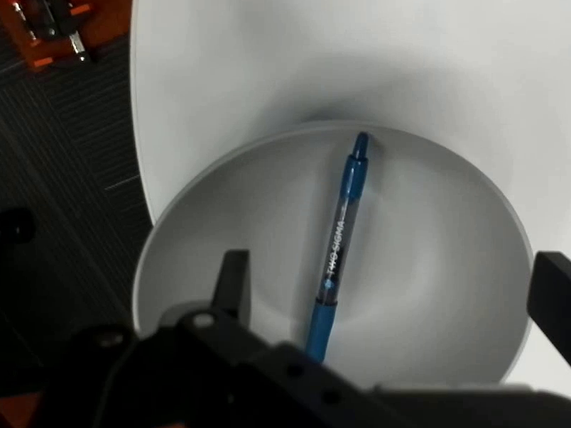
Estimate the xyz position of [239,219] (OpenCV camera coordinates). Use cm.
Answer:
(-2.3, 0.3, 26.4)

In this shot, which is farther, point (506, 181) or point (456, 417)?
point (506, 181)

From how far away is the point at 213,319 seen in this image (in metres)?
0.117

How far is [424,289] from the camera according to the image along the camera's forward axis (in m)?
0.281

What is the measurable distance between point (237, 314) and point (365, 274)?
168mm

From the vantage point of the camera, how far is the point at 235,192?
0.248 m

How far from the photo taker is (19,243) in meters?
1.026

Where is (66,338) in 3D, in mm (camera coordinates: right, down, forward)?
(-485, 277, 1162)

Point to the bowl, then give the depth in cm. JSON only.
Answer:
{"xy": [435, 252], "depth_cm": 27.2}

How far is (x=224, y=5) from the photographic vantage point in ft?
0.758

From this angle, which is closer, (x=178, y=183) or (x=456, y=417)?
(x=456, y=417)

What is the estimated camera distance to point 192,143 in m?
0.255

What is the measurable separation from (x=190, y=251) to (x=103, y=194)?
84.9 centimetres

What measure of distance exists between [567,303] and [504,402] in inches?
2.32

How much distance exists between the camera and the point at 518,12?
23.5cm

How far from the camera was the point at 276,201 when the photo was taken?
0.876 feet

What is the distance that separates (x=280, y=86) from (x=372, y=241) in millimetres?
95

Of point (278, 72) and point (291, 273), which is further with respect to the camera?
point (291, 273)
